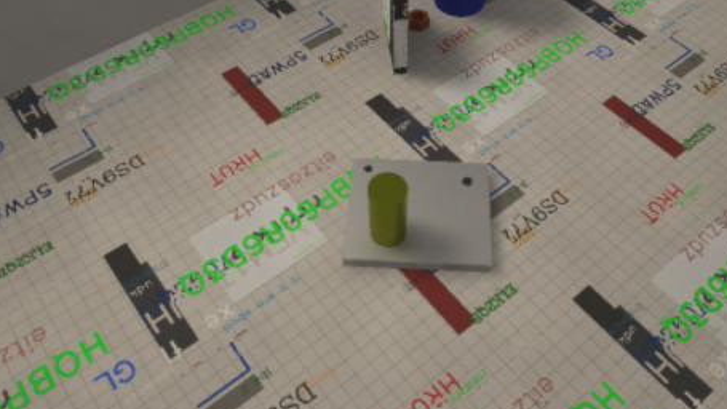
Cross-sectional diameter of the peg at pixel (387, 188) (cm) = 2.7
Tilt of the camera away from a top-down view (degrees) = 34
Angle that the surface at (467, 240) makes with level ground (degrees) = 0
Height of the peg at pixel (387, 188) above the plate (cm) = 5.4
